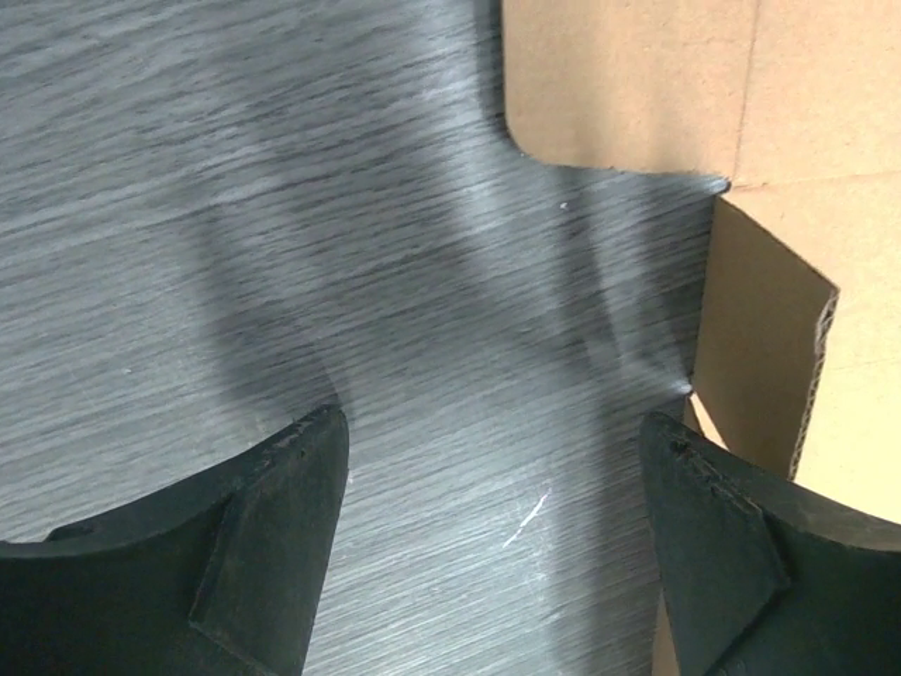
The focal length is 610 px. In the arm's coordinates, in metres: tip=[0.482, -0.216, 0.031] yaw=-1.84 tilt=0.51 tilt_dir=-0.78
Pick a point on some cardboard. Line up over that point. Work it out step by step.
Cardboard: pixel (893, 119)
Where the gripper would land: (481, 395)
Offset right in the picture ≈ 0.104 m
Offset up in the picture ≈ 0.065 m
Picture right, in the arm's axes = (cos(yaw), sin(yaw)) = (cos(-1.84), sin(-1.84)) = (-0.266, -0.964)
Picture up, in the arm's axes = (-sin(yaw), cos(yaw)) = (0.964, -0.266)
Move = offset right × picture right + offset up × picture up = 0.104 × (-0.266, -0.964) + 0.065 × (0.964, -0.266) = (0.035, -0.118) m
Target = tip + move = (0.482, -0.216) + (0.035, -0.118) = (0.517, -0.334) m
Length of the move = √(0.035² + (-0.118)²) = 0.123 m
Lined up before the move (within 0.02 m)? 0.123 ≥ 0.02, so no
